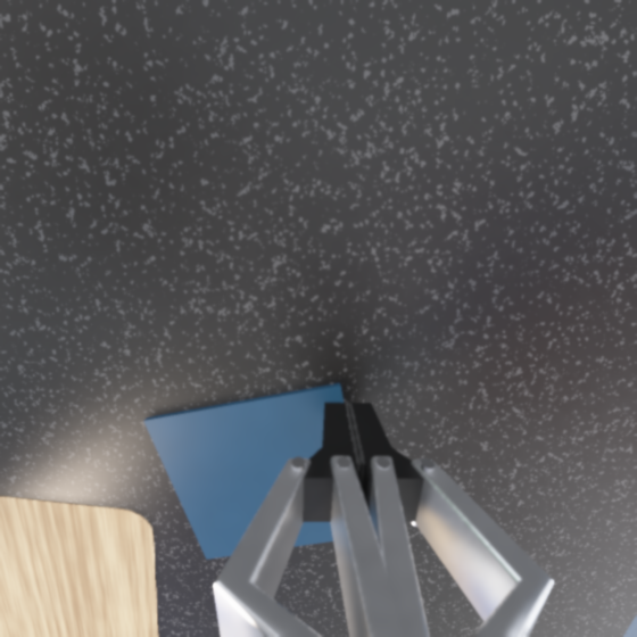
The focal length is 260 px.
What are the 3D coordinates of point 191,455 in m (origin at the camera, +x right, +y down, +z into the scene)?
(-0.070, 0.075, 0.145)

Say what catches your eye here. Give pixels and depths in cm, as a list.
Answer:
- tile (239, 460): 14.6 cm

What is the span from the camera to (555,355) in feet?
0.429

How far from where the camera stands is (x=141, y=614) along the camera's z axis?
186 mm

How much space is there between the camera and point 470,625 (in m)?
0.189

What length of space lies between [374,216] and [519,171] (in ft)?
0.199

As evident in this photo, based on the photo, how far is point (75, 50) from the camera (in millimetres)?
97

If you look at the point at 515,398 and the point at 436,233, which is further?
the point at 515,398

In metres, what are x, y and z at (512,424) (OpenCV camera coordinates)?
(0.104, 0.057, 0.142)

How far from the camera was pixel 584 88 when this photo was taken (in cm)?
10.0

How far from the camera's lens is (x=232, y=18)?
9.5 cm

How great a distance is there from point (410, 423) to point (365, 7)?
17.7cm

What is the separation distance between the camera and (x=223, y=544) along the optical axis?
0.164 m

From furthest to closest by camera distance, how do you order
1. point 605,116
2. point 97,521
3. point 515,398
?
point 97,521
point 515,398
point 605,116

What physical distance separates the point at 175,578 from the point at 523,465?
0.761ft

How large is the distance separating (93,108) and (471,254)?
0.165 meters

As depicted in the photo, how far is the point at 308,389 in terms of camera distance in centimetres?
13.5

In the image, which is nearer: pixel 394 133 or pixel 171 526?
pixel 394 133
